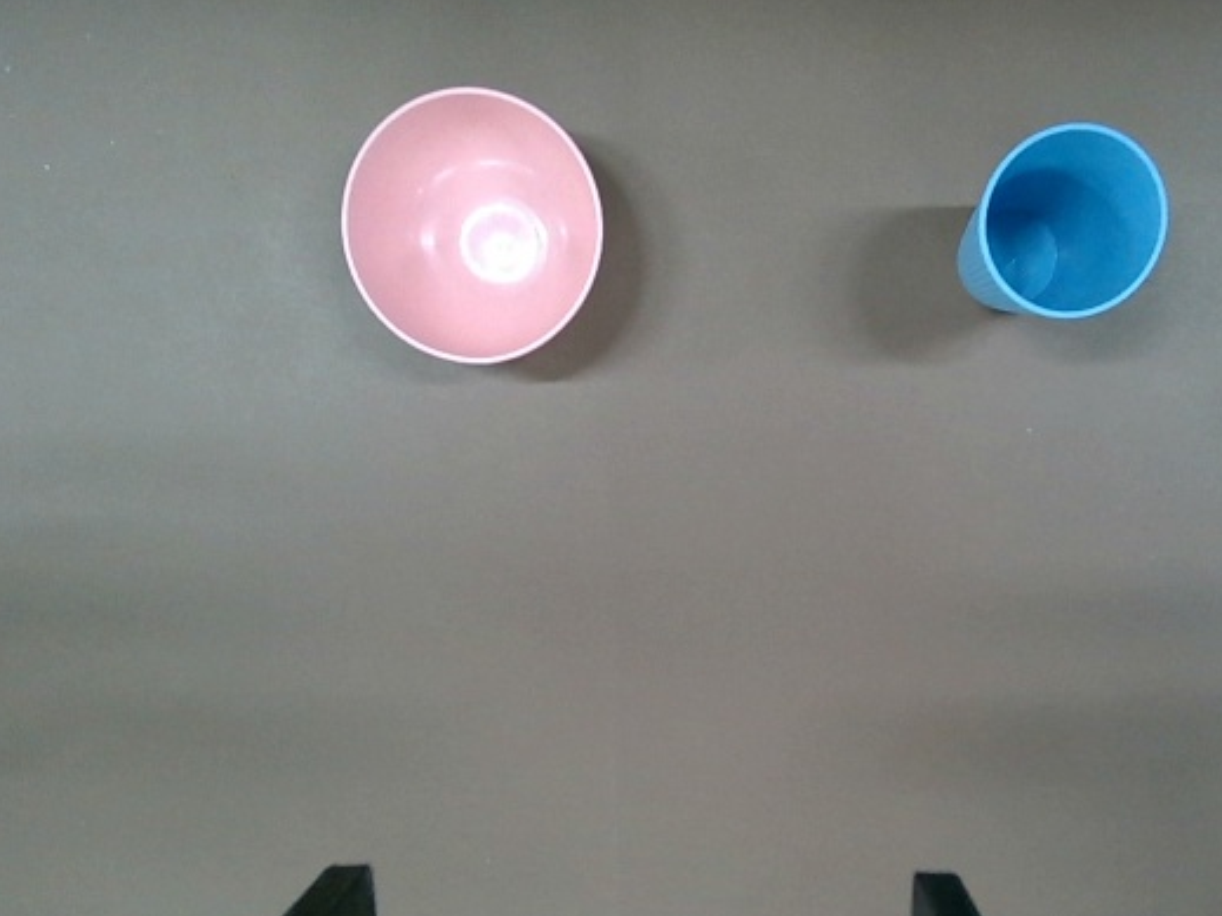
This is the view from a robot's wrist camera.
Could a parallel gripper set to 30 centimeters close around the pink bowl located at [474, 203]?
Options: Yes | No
Yes
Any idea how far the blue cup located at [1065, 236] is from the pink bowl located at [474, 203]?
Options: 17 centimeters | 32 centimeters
32 centimeters
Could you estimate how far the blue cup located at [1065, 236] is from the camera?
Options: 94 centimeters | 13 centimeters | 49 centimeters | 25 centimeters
49 centimeters
